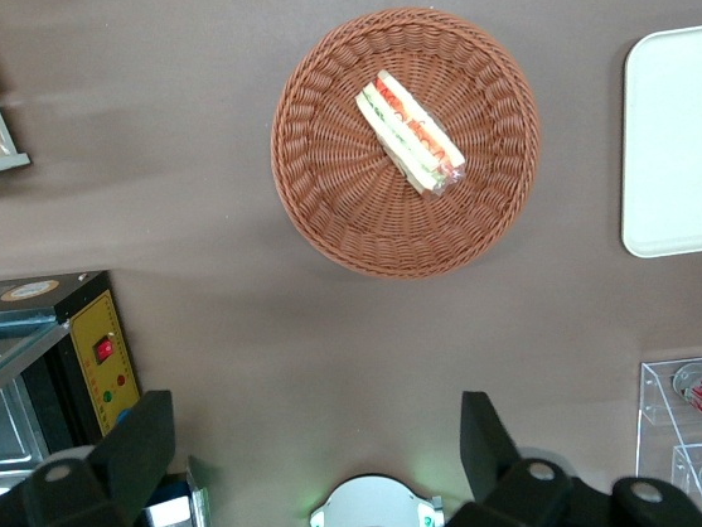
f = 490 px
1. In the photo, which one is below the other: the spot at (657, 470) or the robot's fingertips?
The spot at (657, 470).
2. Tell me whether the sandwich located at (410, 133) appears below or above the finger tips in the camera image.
Above.
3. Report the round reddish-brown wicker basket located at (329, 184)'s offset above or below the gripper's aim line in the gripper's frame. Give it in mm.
50mm up.
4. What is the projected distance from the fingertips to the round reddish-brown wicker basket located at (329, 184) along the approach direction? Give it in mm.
438mm.
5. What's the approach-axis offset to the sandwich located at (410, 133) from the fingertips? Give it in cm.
34.7cm.
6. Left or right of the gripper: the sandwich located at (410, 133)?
Right.
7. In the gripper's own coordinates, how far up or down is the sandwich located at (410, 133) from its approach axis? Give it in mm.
106mm up.
